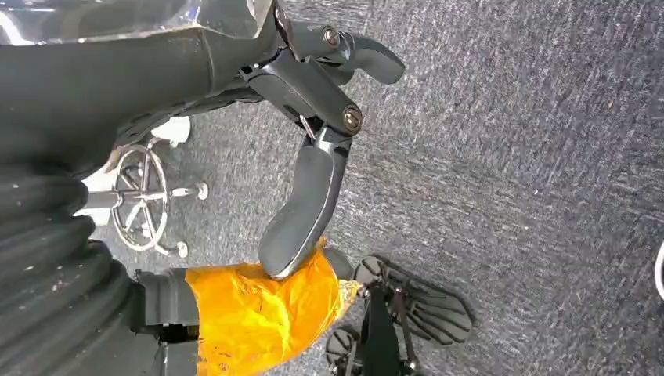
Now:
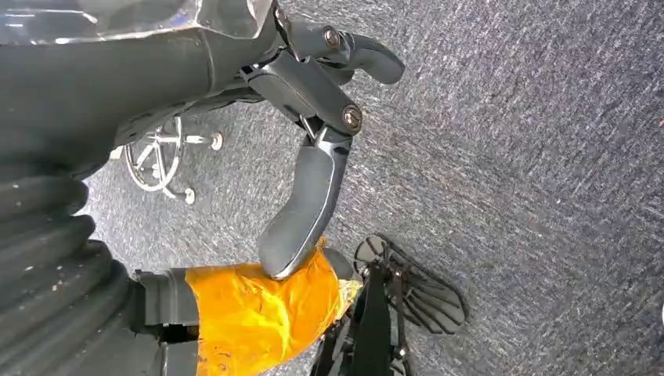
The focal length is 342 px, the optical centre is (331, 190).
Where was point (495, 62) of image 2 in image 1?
[451, 74]
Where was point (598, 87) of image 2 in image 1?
[548, 81]
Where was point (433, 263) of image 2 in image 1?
[431, 274]
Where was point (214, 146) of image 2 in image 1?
[201, 196]
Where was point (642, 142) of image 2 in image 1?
[598, 124]
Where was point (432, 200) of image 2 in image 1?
[419, 212]
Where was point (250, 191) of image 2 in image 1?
[241, 234]
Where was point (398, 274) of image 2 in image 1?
[398, 290]
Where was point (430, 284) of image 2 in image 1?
[432, 295]
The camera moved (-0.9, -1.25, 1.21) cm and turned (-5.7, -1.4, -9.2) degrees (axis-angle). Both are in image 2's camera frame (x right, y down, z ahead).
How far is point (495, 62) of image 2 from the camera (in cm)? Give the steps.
In image 1: (451, 74)
Lens distortion: small
Corrected for the turn = (451, 74) rotated by (5.7, 1.4, 9.2) degrees = (486, 56)
Parallax in x = 486 − 495 = -9 px, too small to triangulate
Depth ≈ 51.6 cm
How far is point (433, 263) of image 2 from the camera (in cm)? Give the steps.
In image 1: (431, 274)
Lens distortion: small
Corrected for the turn = (431, 274) rotated by (5.7, 1.4, 9.2) degrees = (426, 254)
Parallax in y = 254 − 263 = -9 px, too small to triangulate
Depth ≈ 57.2 cm
